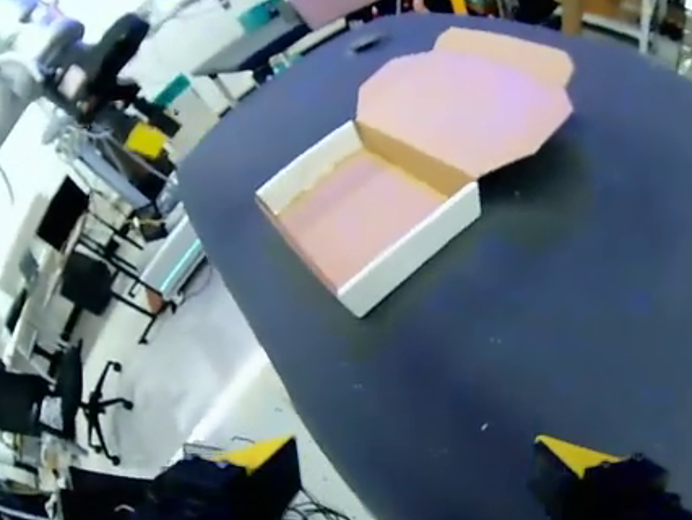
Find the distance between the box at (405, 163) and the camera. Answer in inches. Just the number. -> 13.4
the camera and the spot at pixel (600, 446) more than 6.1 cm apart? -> yes
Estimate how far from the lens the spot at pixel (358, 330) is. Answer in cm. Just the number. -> 27.8
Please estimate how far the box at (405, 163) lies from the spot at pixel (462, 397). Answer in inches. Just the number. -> 9.3
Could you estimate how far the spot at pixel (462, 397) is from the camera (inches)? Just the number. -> 8.3
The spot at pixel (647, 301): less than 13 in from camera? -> yes
